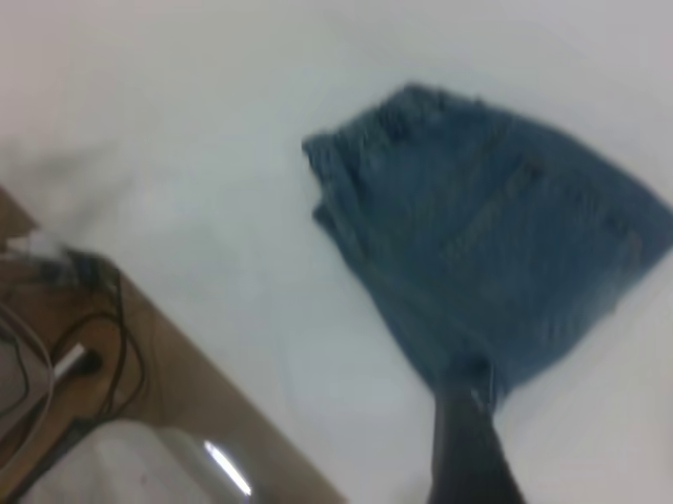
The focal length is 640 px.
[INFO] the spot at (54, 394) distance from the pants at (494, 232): 0.407 metres
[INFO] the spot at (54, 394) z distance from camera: 0.569 metres
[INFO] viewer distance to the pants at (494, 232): 0.533 metres
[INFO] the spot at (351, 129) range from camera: 0.588 metres
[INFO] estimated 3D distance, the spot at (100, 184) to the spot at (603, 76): 0.479 metres
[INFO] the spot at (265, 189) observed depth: 0.599 metres
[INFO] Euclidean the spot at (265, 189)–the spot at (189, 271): 0.103 metres
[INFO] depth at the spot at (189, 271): 0.583 metres
